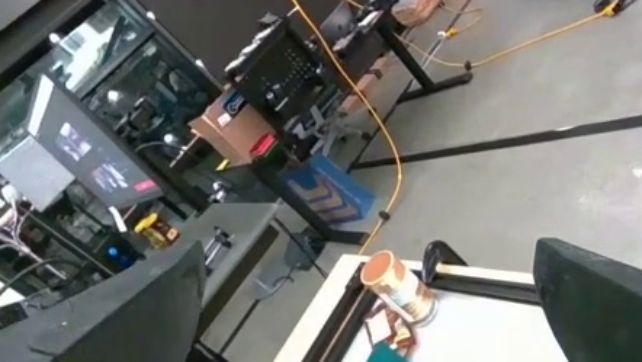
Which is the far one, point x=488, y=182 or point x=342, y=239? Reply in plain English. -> Point x=342, y=239 is deeper.
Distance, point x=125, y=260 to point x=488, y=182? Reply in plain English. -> About 2.60 m apart.
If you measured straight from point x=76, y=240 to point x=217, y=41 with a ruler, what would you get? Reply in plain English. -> 1.75 m or so.
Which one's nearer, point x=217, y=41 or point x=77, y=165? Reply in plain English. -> Point x=77, y=165, I think.
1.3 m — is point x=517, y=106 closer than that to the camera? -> No
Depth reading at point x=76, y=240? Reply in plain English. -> Roughly 3.36 m.
